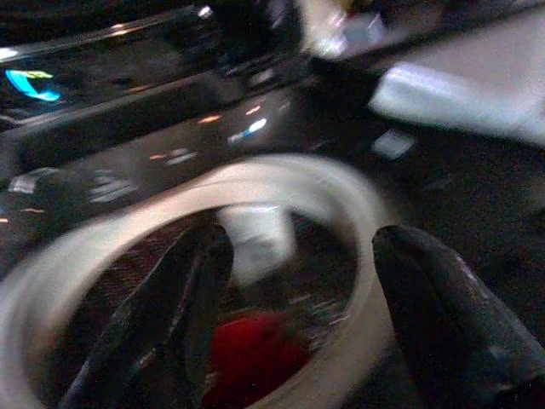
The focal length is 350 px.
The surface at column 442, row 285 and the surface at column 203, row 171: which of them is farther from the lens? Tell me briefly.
The surface at column 203, row 171, I'd say.
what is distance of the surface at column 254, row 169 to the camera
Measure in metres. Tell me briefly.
Approximately 0.551m.
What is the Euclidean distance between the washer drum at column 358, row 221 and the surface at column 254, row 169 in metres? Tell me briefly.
About 0.192m apart.
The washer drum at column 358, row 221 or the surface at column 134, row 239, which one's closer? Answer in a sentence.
That would be the washer drum at column 358, row 221.
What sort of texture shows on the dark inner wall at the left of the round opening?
It has a fine, dotted texture that looks like mesh or small perforations.
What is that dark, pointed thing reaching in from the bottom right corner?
a black gripper finger
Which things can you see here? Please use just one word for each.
Ring, drum, fingers, cloth
